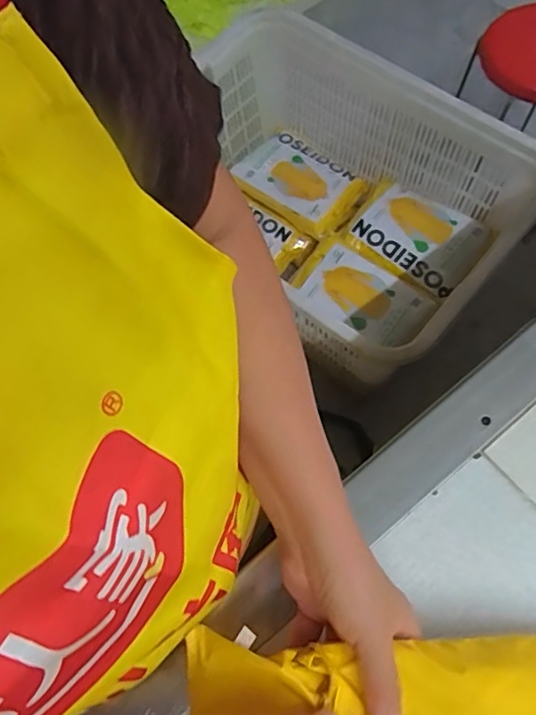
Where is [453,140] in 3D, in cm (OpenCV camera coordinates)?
(40.5, -47.5, 119.3)

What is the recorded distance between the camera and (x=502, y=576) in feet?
1.344

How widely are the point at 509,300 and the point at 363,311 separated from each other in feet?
1.096

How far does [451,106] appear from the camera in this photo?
1147 millimetres

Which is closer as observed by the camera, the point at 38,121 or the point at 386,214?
the point at 38,121

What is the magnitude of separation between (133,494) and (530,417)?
365mm

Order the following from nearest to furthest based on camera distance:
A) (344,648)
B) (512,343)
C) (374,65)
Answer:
(344,648)
(512,343)
(374,65)

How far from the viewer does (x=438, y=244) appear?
125.2 cm

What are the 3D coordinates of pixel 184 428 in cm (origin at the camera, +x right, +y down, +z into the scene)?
(-3.6, 3.0, 23.6)

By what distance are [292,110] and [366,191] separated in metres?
0.282

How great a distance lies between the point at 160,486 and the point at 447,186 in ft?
4.116

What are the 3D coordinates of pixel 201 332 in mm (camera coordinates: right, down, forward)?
(-29, -11, 239)

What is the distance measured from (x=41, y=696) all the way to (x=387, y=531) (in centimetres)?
27.3

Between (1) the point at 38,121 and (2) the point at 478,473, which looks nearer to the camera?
(1) the point at 38,121

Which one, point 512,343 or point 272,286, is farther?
point 512,343

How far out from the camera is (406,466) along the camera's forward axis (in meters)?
0.442

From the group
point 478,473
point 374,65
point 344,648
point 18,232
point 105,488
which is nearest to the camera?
point 18,232

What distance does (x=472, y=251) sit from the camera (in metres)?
1.240

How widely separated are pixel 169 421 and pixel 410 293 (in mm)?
1053

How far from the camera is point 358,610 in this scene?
308 mm

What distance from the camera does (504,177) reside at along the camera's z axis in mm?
1170

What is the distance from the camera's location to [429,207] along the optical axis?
4.259ft

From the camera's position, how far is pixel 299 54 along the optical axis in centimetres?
128.3
